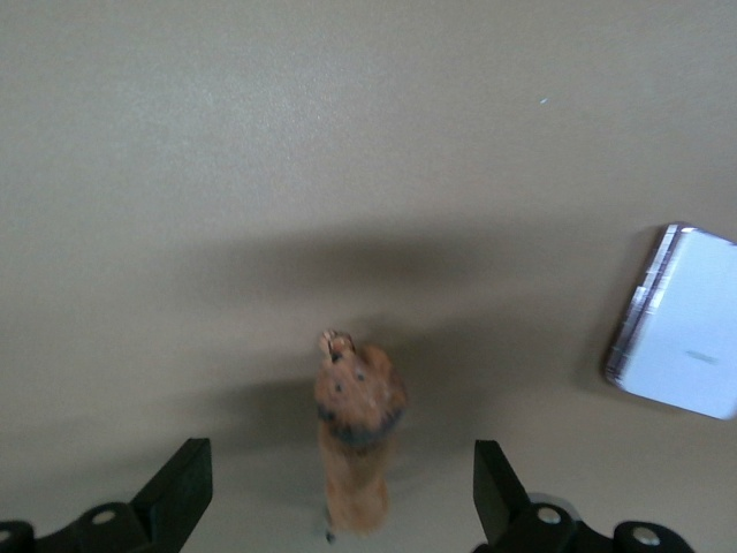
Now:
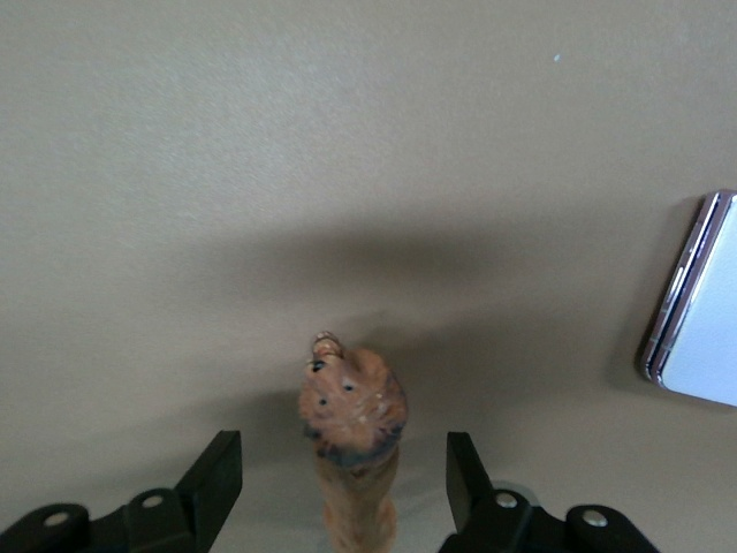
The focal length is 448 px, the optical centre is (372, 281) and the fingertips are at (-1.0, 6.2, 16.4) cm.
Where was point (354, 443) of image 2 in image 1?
[365, 423]
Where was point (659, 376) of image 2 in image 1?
[621, 380]
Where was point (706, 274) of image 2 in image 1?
[664, 294]
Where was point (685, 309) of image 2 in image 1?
[645, 323]
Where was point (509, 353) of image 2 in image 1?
[493, 352]
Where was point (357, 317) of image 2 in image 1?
[360, 317]
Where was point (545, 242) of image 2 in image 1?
[528, 257]
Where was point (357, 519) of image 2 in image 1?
[357, 491]
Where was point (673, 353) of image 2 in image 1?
[634, 361]
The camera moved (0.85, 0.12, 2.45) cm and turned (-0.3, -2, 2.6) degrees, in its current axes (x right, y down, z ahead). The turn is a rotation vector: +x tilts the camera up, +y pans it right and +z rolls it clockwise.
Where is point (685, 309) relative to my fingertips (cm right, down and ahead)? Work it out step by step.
Same point in image 1: (645, 323)
Lens distortion: small
With the camera's turn undone = (645, 323) rotated by (0.3, 2, -2.6) degrees = (668, 308)
Disparity in x = 668 - 685 = -17 px
Pixels from centre = 668 - 372 = 296 px
Depth = (focal length · move right - pixels from centre · move ahead) / disparity = (448 · 0.85 - 296 · 2.45) / (-17) = (380.8 - 725.2) / (-17) = -344.4 / (-17) = 20.3 cm
Right of the camera ≈ 14.4 cm
Down from the camera ≈ 1.3 cm
Offset = (right, down, depth) - fingertips = (14.4, 1.3, 20.3) - (-1.0, 6.2, 16.4) = (15.4, -4.9, 3.9) cm
Between the fingers? no
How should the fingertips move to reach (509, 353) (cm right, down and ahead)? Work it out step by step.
Same point in image 1: (493, 352)
Lens distortion: small
With the camera's turn undone = (493, 352) rotated by (0.3, 2, -2.6) degrees = (513, 344)
Disparity in y = 344 - 353 = -9 px, too small to triangulate
Depth by eye ≈ 19.8 cm
Right of the camera = (x - centre x) · depth / focal length = (509 - 372) · 19.8 / 448 = 6.1 cm
Down from the camera = (y - centre y) · depth / focal length = (353 - 281) · 19.8 / 448 = 3.2 cm
Offset = (right, down, depth) - fingertips = (6.1, 3.2, 19.8) - (-1.0, 6.2, 16.4) = (7.1, -3.0, 3.4) cm
Between the fingers? no
